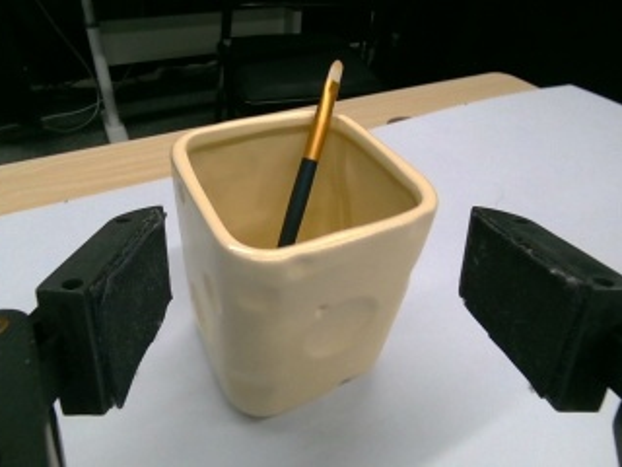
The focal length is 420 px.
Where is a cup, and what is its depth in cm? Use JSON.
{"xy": [306, 292], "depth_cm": 13.5}
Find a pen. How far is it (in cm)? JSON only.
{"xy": [311, 164], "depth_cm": 19.0}
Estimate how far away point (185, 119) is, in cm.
176.8
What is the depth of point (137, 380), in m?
0.207
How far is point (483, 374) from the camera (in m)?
0.221
